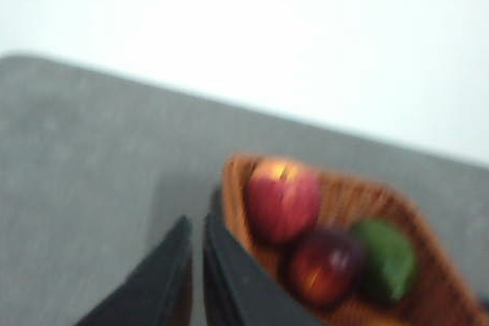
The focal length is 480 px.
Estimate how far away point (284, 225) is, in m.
0.42
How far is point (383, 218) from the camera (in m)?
0.49
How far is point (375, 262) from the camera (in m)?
0.40
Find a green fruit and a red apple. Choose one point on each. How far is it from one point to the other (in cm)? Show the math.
Green fruit: at (389, 277), depth ≈ 39.1 cm
Red apple: at (283, 200), depth ≈ 42.0 cm
Difference across the image ≈ 9.8 cm
Depth difference = 42.0 − 39.1 = 2.9 cm
Distance = √(difference across the image² + depth difference²) = √(9.8² + 2.9²) = 10.2 cm
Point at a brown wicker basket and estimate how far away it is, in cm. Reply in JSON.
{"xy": [441, 308], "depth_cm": 38.0}
